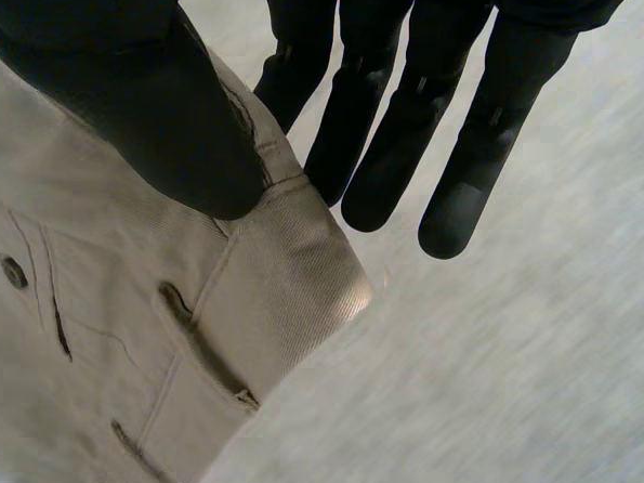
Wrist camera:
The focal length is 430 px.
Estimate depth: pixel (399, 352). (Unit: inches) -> Roughly 23.6 inches.
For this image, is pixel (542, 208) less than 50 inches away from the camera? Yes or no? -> yes
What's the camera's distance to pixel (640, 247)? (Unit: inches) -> Roughly 24.0 inches.
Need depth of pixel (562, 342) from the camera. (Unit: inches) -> Close to 23.5 inches.
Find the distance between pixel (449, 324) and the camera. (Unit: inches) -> Maybe 23.7 inches.
